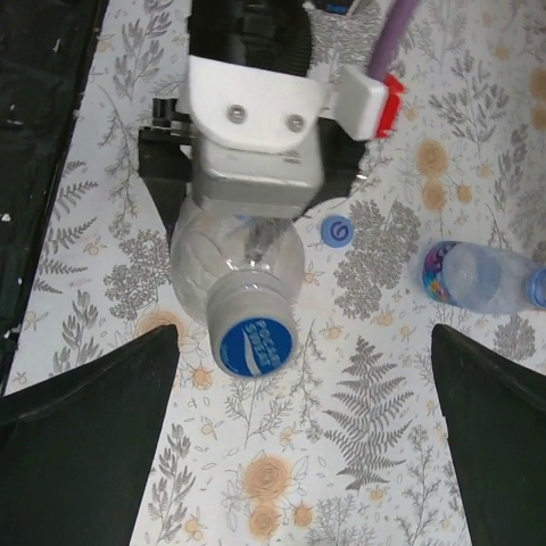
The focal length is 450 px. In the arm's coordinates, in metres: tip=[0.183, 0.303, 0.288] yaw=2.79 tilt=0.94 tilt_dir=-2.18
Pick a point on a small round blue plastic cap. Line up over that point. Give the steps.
Small round blue plastic cap: pixel (336, 230)
Where the gripper would land: (302, 335)
Offset right in the image ≈ 0.117 m
Offset up in the image ≈ 0.072 m
Image right, in the arm's axes = (cos(yaw), sin(yaw)) = (cos(2.79), sin(2.79)) = (-0.939, 0.344)
Image up, in the arm's axes = (-sin(yaw), cos(yaw)) = (-0.344, -0.939)
Move = offset right × image right + offset up × image up = 0.117 × (-0.939, 0.344) + 0.072 × (-0.344, -0.939) = (-0.135, -0.027) m
Goal = tip + move = (0.183, 0.303) + (-0.135, -0.027) = (0.048, 0.276) m
Length of the move = √((-0.135)² + (-0.027)²) = 0.138 m
Lined up before moving (within 0.02 m)? 0.138 ≥ 0.02, so no
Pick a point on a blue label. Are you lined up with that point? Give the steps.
Blue label: pixel (257, 346)
Where the gripper would land: (302, 335)
Offset right in the image ≈ -0.015 m
Offset up in the image ≈ -0.003 m
Image right, in the arm's axes = (cos(yaw), sin(yaw)) = (cos(2.79), sin(2.79)) = (-0.939, 0.344)
Image up, in the arm's axes = (-sin(yaw), cos(yaw)) = (-0.344, -0.939)
Move = offset right × image right + offset up × image up = -0.015 × (-0.939, 0.344) + (-0.003) × (-0.344, -0.939) = (0.015, -0.002) m
Goal = tip + move = (0.183, 0.303) + (0.015, -0.002) = (0.198, 0.301) m
Length of the move = √(0.015² + (-0.002)²) = 0.015 m
Lined up (within 0.02 m)? 0.015 < 0.02, so yes
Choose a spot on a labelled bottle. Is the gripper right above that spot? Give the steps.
Labelled bottle: pixel (474, 278)
Where the gripper would land: (302, 335)
Offset right in the image ≈ 0.209 m
Offset up in the image ≈ 0.025 m
Image right, in the arm's axes = (cos(yaw), sin(yaw)) = (cos(2.79), sin(2.79)) = (-0.939, 0.344)
Image up, in the arm's axes = (-sin(yaw), cos(yaw)) = (-0.344, -0.939)
Move = offset right × image right + offset up × image up = 0.209 × (-0.939, 0.344) + 0.025 × (-0.344, -0.939) = (-0.205, 0.048) m
Goal = tip + move = (0.183, 0.303) + (-0.205, 0.048) = (-0.022, 0.351) m
Length of the move = √((-0.205)² + 0.048²) = 0.211 m
Lined up (within 0.02 m)? 0.211 ≥ 0.02, so no
